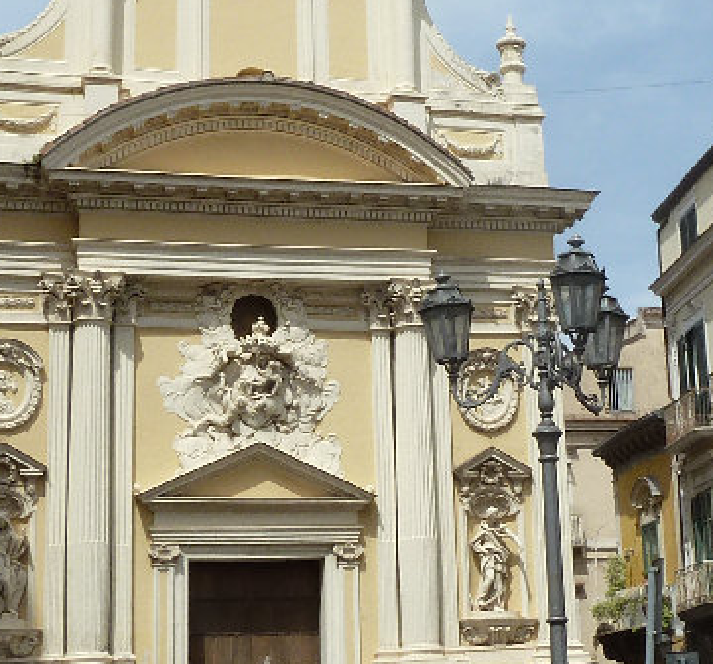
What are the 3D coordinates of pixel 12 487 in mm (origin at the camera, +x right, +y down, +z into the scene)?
(-5238, 2372, 24274)

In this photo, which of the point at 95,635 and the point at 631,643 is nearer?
the point at 95,635

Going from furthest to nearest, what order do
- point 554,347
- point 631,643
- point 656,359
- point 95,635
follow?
point 656,359, point 631,643, point 95,635, point 554,347

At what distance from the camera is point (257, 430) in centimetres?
2538

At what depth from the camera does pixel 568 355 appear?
13.2 m

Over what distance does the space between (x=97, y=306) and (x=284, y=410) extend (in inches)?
133

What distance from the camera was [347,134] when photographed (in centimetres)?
2616

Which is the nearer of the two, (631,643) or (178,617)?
(178,617)

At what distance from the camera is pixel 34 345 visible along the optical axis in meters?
25.0

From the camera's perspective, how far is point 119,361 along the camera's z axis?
25.1 metres

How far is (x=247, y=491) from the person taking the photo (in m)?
25.0

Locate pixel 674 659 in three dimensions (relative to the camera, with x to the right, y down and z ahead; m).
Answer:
(3.69, 3.81, 19.03)

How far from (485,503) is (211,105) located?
7701 mm

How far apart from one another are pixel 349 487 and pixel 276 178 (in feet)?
16.6

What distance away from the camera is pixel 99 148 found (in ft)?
82.1

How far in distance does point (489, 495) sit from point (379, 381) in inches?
100

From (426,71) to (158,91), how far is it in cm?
526

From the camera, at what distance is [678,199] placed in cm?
3431

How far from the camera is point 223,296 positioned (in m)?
25.8

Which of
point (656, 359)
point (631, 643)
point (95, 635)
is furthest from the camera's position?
point (656, 359)

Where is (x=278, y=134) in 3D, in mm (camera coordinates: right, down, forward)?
(-1259, -3176, 26066)

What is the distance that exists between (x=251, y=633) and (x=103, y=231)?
6713mm

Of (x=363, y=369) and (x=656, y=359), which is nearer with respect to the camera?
(x=363, y=369)
